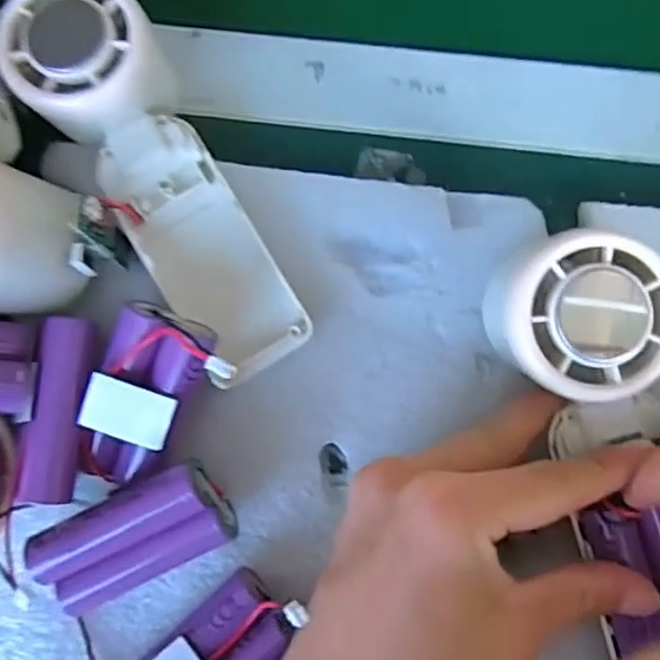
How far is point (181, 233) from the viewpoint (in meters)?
0.277

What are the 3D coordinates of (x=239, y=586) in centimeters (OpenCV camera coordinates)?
(-3.2, 9.1, 25.8)

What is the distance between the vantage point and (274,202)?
283 mm

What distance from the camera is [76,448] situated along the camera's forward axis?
25.7 cm

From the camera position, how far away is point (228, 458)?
27.3 cm

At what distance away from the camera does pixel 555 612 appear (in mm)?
223

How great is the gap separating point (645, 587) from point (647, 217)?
0.139 metres

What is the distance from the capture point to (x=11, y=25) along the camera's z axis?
25.5cm

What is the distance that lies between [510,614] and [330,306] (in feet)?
0.420

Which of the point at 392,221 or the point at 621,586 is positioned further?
the point at 392,221

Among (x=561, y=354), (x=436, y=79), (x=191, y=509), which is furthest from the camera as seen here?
(x=436, y=79)

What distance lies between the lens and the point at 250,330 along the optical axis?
0.882 ft

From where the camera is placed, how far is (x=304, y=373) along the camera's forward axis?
0.279m

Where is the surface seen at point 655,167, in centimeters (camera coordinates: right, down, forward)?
(13.9, -7.0, 28.7)

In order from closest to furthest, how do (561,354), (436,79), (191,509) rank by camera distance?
(561,354) < (191,509) < (436,79)

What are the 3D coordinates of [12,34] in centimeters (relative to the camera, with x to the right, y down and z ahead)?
(-11.8, -11.0, 25.5)

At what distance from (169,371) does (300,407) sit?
5.4 centimetres

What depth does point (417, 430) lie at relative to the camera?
10.89 inches

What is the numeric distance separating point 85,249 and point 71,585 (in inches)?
4.76

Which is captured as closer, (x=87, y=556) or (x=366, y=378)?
(x=87, y=556)

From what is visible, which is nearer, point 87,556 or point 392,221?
point 87,556

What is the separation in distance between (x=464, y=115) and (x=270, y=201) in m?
0.094
